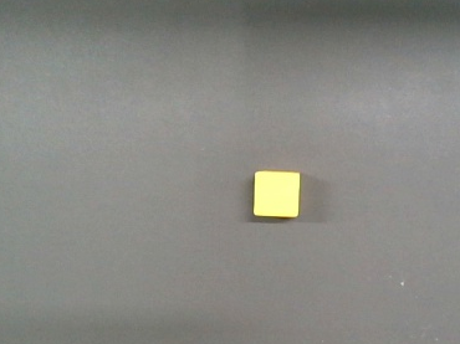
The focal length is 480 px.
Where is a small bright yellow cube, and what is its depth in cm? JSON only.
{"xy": [276, 190], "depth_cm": 55.0}
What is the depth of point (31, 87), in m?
0.588
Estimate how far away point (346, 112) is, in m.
0.578
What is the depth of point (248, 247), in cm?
60.9
